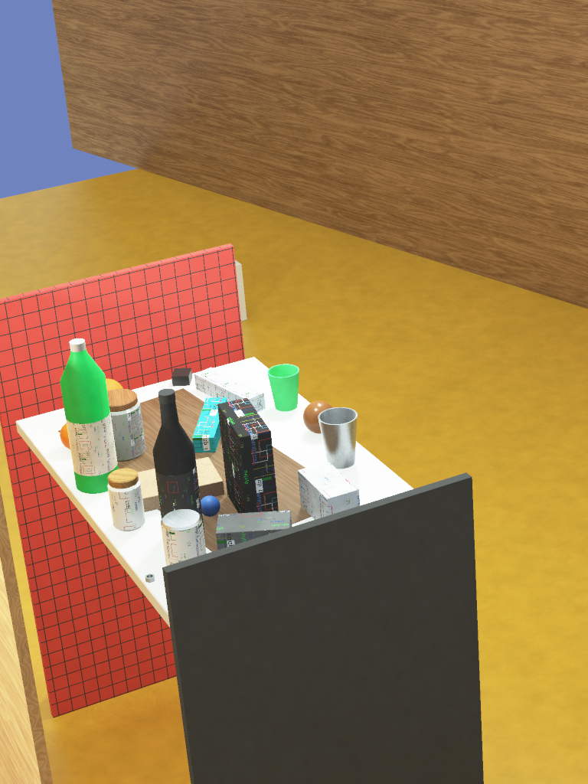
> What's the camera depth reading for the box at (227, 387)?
Roughly 3.61 m
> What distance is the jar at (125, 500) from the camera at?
Roughly 3.12 m
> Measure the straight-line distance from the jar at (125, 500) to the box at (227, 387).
Roughly 0.56 m
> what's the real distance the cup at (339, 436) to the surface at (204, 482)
Roughly 0.28 m
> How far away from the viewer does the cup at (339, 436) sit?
Roughly 3.27 m
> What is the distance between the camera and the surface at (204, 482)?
Roughly 3.24 m
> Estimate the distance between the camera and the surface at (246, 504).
Roughly 3.09 m
